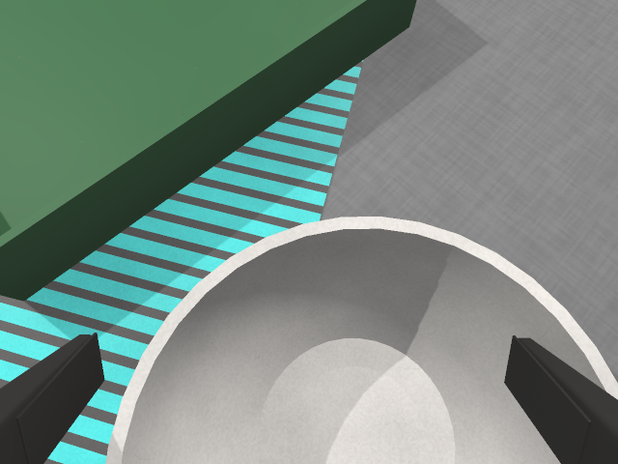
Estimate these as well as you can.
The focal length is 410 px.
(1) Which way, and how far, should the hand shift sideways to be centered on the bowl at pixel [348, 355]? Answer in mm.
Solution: 13 mm right
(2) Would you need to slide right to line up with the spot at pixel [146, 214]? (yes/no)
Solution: No
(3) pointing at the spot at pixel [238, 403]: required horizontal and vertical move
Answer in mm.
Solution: 18 mm left, 22 mm down
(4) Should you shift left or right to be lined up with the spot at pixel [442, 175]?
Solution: Right
